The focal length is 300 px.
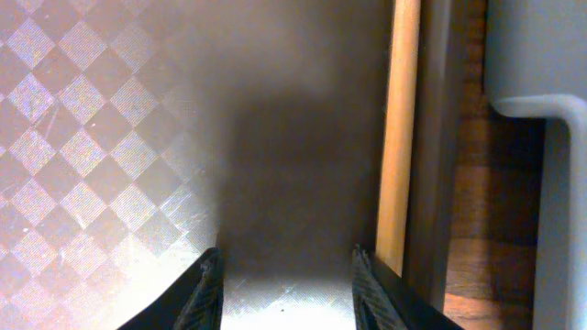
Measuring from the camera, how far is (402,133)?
0.088 meters

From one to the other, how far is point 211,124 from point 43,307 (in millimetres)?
91

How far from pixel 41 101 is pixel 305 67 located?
0.300 feet

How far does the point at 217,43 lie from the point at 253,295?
85 mm

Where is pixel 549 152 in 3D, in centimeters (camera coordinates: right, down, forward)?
(7.8, -0.3, 8.8)

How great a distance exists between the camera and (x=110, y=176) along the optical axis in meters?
0.102

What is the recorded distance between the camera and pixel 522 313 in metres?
0.097

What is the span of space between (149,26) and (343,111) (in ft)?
0.231

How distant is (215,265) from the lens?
8.2 cm

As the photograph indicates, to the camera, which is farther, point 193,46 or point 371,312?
point 193,46

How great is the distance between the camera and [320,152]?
96 mm

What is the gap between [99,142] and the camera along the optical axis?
0.102m

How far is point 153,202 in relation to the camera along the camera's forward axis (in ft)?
0.334

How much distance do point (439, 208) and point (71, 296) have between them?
0.426ft

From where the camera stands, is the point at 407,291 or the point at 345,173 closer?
the point at 407,291

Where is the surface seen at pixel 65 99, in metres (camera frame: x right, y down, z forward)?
(-0.077, -0.022, 0.101)

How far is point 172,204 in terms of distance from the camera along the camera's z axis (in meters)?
0.101

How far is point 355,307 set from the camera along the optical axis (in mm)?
85

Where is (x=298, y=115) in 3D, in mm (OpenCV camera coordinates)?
(3, -16, 96)

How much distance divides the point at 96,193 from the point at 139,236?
0.069ft
